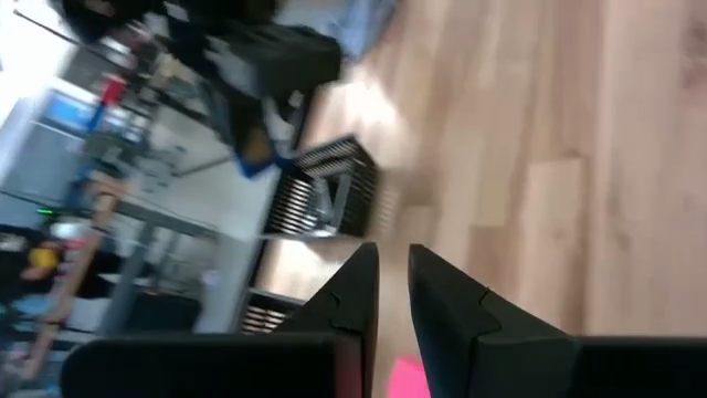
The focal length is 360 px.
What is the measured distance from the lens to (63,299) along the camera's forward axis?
256.2 cm

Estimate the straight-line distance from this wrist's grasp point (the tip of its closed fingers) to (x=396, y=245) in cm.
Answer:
24.0

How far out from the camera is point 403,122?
0.409 m

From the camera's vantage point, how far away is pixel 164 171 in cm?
375.4

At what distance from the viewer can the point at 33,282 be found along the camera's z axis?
2582 millimetres

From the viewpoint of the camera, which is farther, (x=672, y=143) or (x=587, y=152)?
(x=587, y=152)

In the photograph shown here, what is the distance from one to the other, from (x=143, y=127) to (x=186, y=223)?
107.4 cm

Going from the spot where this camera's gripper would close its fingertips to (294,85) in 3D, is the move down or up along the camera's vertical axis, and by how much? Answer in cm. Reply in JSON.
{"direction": "up", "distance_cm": 7.3}

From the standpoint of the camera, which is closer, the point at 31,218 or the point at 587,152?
the point at 587,152

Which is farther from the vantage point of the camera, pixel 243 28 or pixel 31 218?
pixel 31 218

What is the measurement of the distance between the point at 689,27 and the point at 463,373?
294mm

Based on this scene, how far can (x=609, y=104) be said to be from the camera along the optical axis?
9.74 inches

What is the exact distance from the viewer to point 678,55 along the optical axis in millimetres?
227

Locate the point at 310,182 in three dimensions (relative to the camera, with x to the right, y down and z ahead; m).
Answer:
(-0.062, -0.026, 0.495)

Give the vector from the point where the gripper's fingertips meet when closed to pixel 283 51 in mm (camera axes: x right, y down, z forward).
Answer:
(-42, -86, 48)

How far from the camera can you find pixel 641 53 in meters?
0.244

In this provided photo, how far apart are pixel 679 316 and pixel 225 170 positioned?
3855 mm

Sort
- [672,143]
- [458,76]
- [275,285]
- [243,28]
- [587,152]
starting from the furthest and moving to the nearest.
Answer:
[275,285]
[458,76]
[587,152]
[672,143]
[243,28]

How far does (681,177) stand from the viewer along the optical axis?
0.203 m

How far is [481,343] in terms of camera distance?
0.055 m

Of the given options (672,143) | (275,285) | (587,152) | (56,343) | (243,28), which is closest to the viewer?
(243,28)

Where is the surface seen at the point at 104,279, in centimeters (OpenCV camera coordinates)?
(-198.6, 61.0, 279.7)

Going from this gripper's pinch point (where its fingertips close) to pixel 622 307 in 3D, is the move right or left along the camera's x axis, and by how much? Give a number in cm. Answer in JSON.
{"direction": "right", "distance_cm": 14.1}

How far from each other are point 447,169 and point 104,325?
9.837 ft

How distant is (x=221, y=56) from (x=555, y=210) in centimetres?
23.1

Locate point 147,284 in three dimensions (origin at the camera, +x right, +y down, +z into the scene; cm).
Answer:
(-171.3, 68.0, 291.8)

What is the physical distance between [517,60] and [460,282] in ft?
1.017
